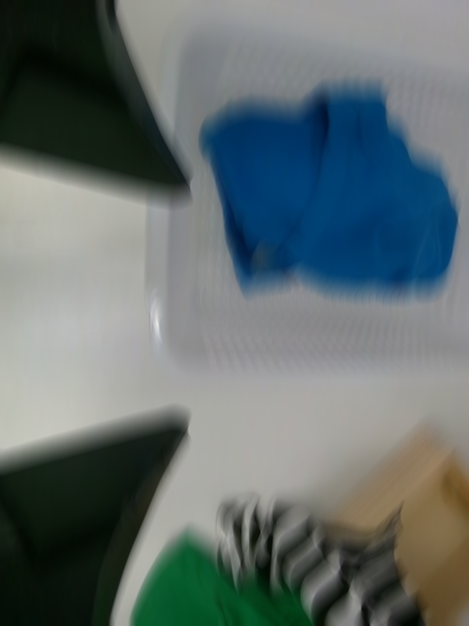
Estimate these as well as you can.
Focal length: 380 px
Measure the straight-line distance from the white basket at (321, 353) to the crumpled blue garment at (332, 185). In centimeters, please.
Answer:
Approx. 15.2 cm
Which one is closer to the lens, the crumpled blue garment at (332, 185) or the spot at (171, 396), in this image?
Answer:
The crumpled blue garment at (332, 185)
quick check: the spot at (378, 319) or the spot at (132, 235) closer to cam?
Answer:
The spot at (132, 235)
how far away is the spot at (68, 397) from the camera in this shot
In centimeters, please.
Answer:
Approx. 38.8 cm
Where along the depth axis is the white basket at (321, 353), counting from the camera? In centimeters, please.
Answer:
Approx. 35.2 cm
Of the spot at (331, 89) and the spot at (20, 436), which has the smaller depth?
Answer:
The spot at (331, 89)
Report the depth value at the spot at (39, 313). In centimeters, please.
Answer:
Approx. 36.5 cm
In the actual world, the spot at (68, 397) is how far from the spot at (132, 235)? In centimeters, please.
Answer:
Approx. 17.7 cm
